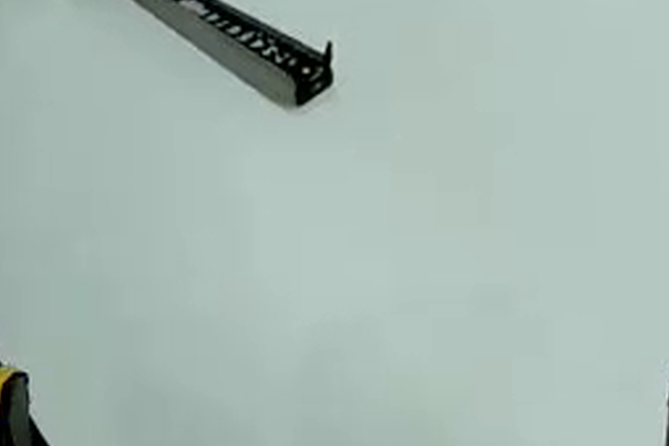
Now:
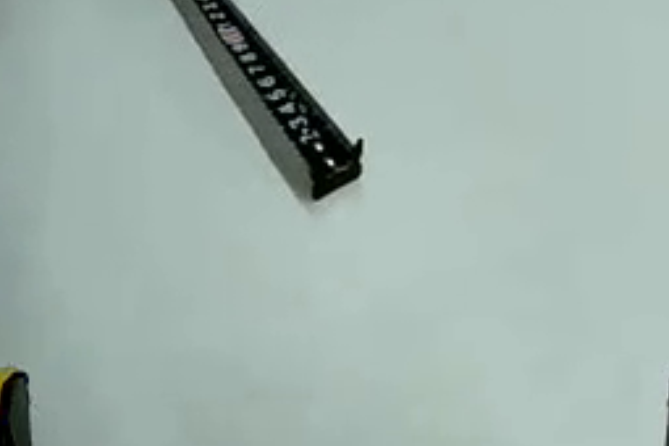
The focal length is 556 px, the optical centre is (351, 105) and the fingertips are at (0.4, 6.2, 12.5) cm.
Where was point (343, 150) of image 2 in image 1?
[314, 61]
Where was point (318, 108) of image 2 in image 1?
[284, 37]
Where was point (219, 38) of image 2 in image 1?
[182, 10]
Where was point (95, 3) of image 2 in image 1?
[52, 11]
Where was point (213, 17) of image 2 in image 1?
out of view
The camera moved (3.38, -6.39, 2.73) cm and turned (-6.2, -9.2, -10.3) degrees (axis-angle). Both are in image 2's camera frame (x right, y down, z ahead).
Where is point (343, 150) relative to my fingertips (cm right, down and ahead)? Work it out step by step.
In image 1: (314, 61)
Lens distortion: small
With the camera's turn undone = (314, 61) rotated by (6.2, 9.2, 10.3) degrees = (417, 2)
Parallax in y = 2 - 150 = -148 px
Pixels from centre = 2 - 105 = -103 px
Depth = (focal length * move down - pixels from centre * move ahead) / parallax = (556 * (-6.39) - (-103) * 2.73) / (-148) = (-3552.84 - (-281.19)) / (-148) = -3271.65 / (-148) = 22.1 cm
Right of the camera = (x - centre x) * depth / focal length = (343 - 351) * 22.1 / 556 = -0.3 cm
Down from the camera = (y - centre y) * depth / focal length = (150 - 105) * 22.1 / 556 = 1.8 cm
From the fingertips = (right, down, depth) - fingertips = (-0.3, 1.8, 22.1) - (0.4, 6.2, 12.5) = (-0.7, -4.4, 9.6) cm
If I closed now, would that point be between the fingertips? no
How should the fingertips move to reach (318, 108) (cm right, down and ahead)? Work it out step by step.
In image 1: (284, 37)
Lens distortion: small
With the camera's turn undone = (284, 37) rotated by (6.2, 9.2, 10.3) degrees = (392, -28)
Parallax in y = -28 - 108 = -136 px
Pixels from centre = -28 - 105 = -133 px
Depth = (focal length * move down - pixels from centre * move ahead) / parallax = (556 * (-6.39) - (-133) * 2.73) / (-136) = (-3552.84 - (-363.09)) / (-136) = -3189.75 / (-136) = 23.5 cm
Right of the camera = (x - centre x) * depth / focal length = (318 - 351) * 23.5 / 556 = -1.4 cm
Down from the camera = (y - centre y) * depth / focal length = (108 - 105) * 23.5 / 556 = 0.1 cm
From the fingertips = (right, down, depth) - fingertips = (-1.4, 0.1, 23.5) - (0.4, 6.2, 12.5) = (-1.8, -6.1, 11.0) cm
If I closed now, would that point be between the fingertips? no
